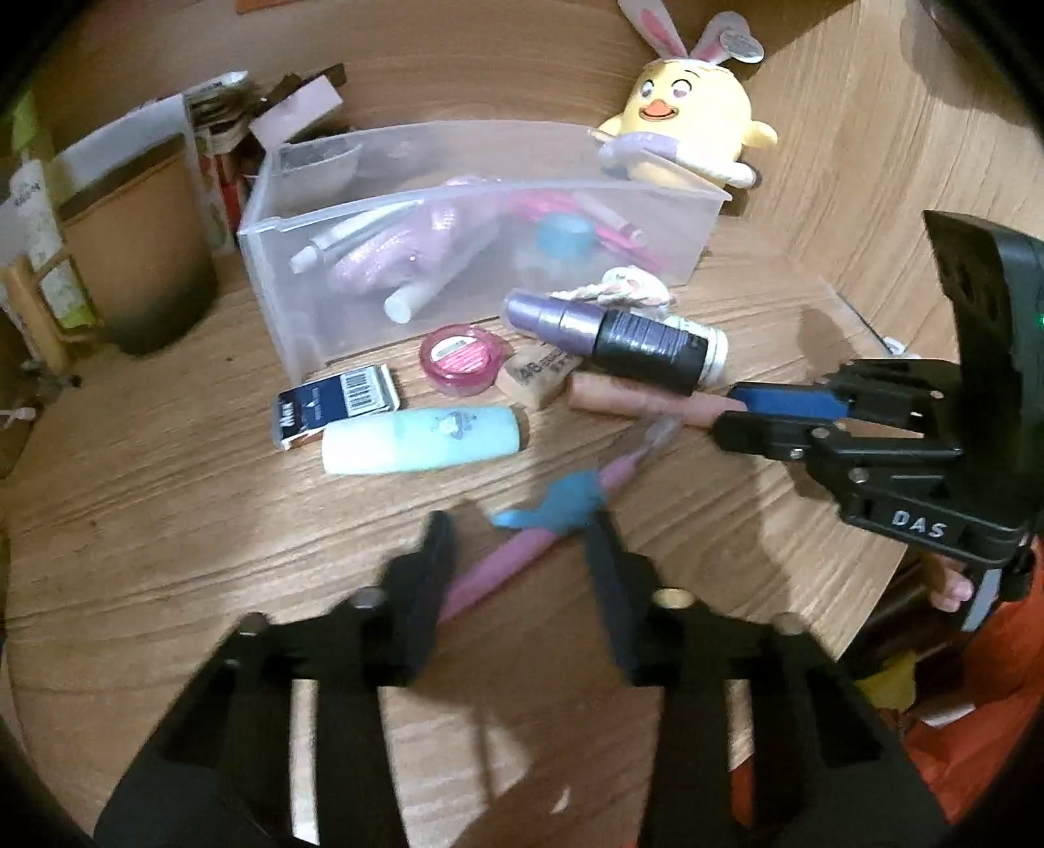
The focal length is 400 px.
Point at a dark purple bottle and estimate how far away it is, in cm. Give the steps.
Location: (626, 332)
Edges: (602, 370), (621, 308)
Apparent size = sqrt((621 - 602)**2 + (370 - 308)**2) = 65 px
True size ~ 2.7 cm
Distance from the camera = focal length * true size / apparent size = 400 * 2.7 / 65 = 16.6 cm
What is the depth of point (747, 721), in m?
0.093
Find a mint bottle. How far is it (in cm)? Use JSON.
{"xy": [425, 447], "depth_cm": 13.6}
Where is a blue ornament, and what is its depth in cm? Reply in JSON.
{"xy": [570, 503], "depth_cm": 13.1}
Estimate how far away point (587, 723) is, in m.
0.095
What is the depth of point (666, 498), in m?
0.147
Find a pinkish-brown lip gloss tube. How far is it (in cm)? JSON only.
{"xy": [626, 398], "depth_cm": 16.0}
